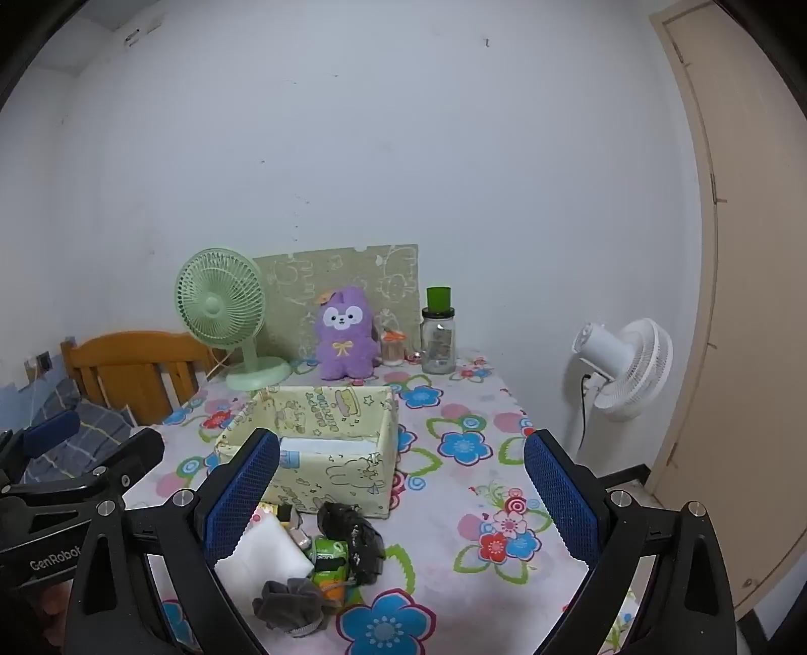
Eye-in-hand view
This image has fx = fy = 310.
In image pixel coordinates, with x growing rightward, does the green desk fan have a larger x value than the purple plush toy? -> no
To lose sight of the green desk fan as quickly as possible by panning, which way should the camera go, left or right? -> right
